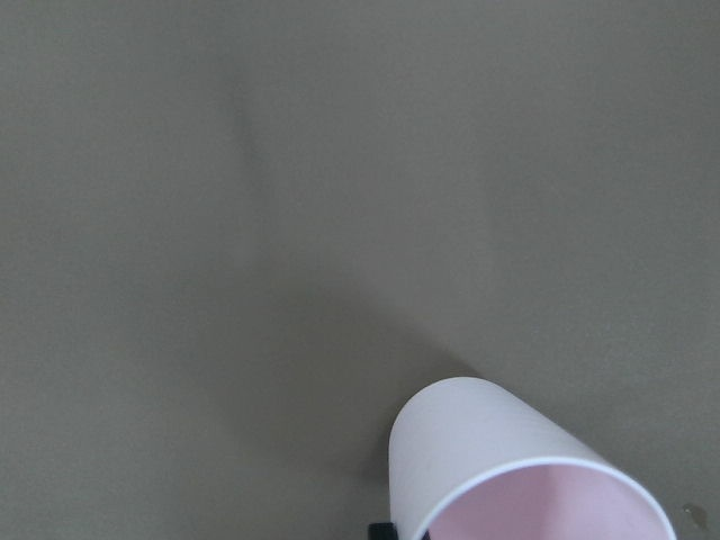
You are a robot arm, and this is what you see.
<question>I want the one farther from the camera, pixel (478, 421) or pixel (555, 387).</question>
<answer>I'd go with pixel (555, 387).</answer>
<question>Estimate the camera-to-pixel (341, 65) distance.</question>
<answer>20.0 cm or so.</answer>
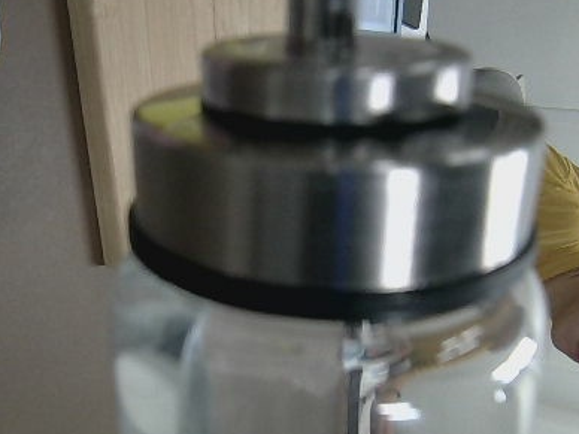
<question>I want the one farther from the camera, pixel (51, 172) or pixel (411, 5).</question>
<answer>I'd go with pixel (411, 5).</answer>
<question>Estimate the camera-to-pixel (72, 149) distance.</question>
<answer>35.8 cm or so.</answer>
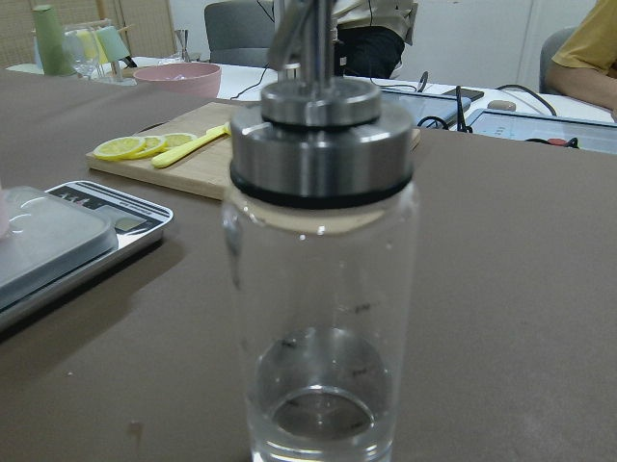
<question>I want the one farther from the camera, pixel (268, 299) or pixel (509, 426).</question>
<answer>I'd go with pixel (509, 426).</answer>
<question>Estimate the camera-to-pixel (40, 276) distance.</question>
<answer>29.0 cm or so.</answer>
